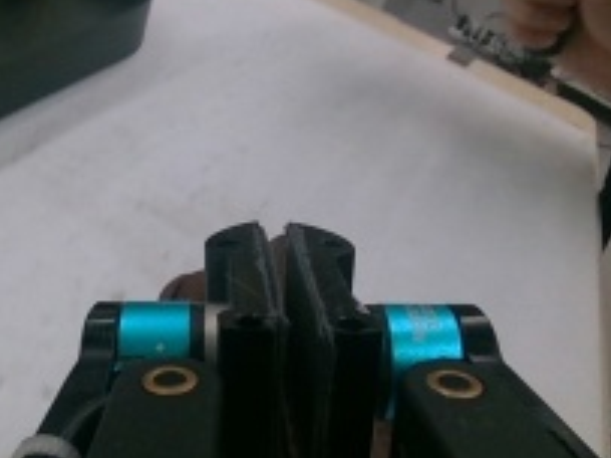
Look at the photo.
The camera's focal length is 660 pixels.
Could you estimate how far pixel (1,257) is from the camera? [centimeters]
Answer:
approximately 21.9 cm
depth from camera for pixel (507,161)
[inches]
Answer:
approximately 17.5 in
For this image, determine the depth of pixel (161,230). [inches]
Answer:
approximately 10.4 in
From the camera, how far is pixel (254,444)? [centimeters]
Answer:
approximately 8.6 cm
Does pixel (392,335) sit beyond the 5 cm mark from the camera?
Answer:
yep
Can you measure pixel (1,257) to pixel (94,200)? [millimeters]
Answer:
approximately 52 mm
